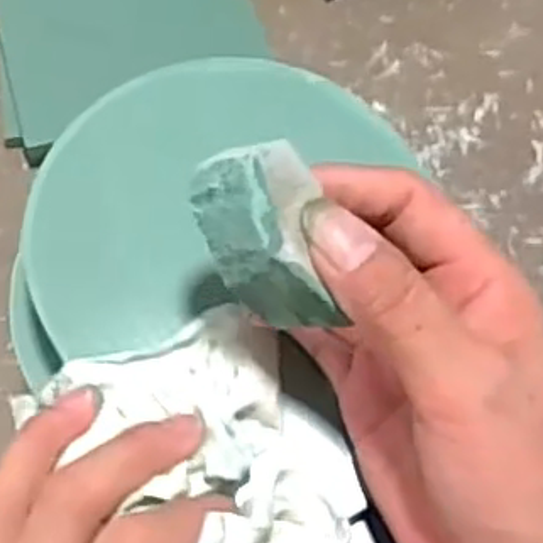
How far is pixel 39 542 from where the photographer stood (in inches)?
11.18

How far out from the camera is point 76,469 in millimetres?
290

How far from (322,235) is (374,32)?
0.377 metres

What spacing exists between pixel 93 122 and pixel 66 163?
1.9 centimetres

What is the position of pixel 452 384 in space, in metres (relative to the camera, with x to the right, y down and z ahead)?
(0.044, 0.028, 0.258)

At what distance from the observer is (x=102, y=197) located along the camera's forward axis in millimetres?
363

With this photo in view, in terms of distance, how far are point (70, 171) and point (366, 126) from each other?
11.4 cm

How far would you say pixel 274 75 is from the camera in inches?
15.14

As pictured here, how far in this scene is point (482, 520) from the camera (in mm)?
261

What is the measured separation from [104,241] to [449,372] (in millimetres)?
151

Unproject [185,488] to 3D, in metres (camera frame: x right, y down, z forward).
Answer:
(-0.027, 0.065, 0.305)

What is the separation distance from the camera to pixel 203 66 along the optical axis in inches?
15.01

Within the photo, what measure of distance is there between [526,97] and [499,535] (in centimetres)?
38.9

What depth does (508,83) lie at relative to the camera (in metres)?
0.603

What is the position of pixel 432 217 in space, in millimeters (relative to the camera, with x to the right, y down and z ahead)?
(45, -16, 291)

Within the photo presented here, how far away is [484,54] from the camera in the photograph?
611 millimetres

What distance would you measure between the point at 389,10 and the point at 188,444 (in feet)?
1.271

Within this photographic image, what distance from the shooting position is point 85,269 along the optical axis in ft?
1.158
